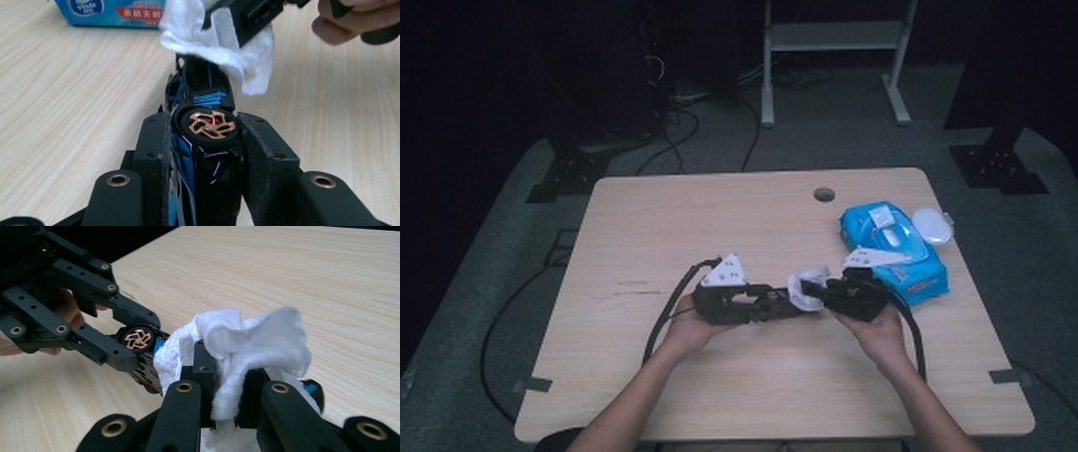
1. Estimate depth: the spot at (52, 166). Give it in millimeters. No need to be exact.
181
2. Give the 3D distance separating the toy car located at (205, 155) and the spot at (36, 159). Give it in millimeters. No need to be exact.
157
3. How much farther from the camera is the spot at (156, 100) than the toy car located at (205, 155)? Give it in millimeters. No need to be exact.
153
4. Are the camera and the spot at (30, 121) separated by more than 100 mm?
Yep
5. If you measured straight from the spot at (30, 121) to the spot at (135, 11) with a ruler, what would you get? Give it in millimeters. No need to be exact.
148
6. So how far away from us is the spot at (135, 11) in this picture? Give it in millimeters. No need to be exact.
279
